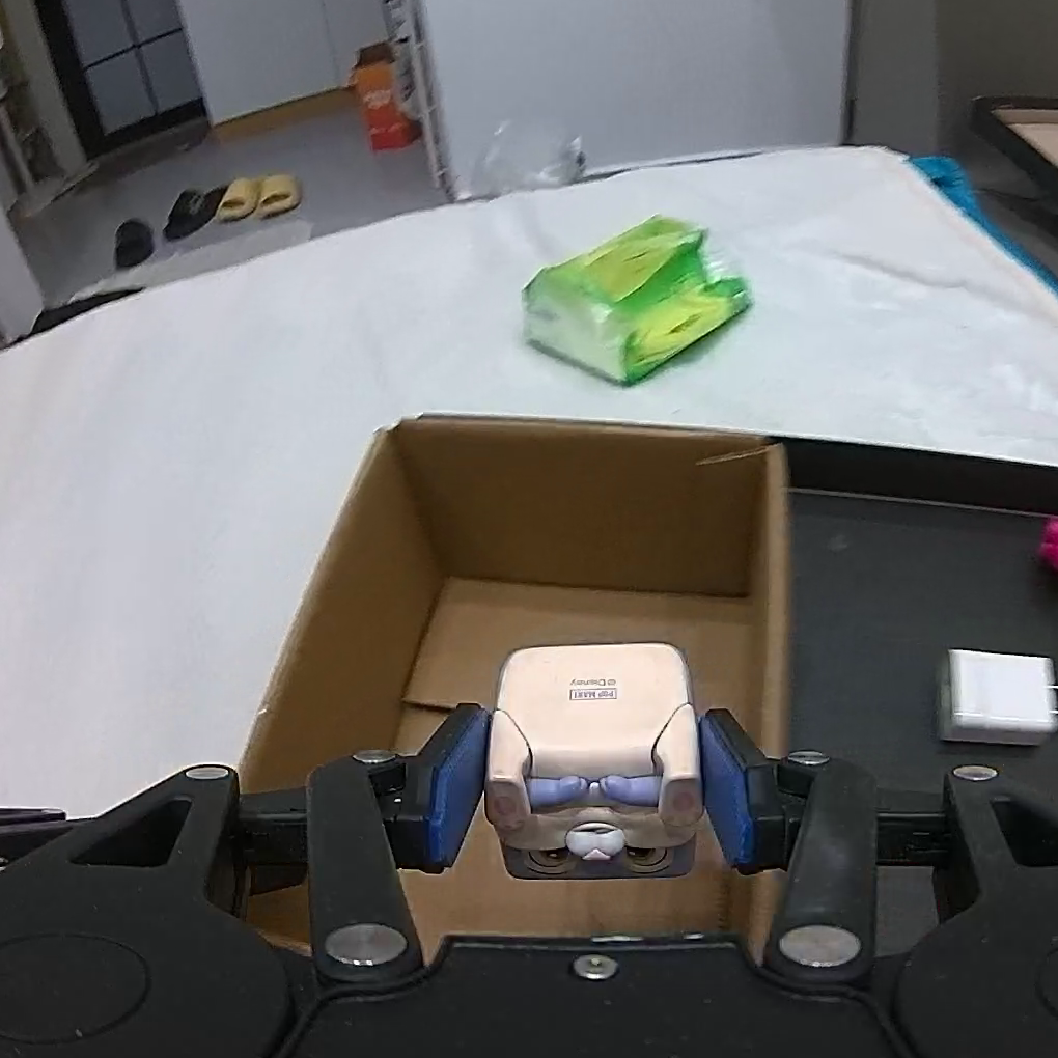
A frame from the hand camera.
Does the green tissue pack fit in 4 centimeters of space side to side? True or false? Answer: false
How far is the black shallow tray at column 915, row 551 to the brown cardboard box at column 482, row 537? Use a full sentence. Answer: A string stretched from the black shallow tray at column 915, row 551 to the brown cardboard box at column 482, row 537 would measure 20.0 centimeters.
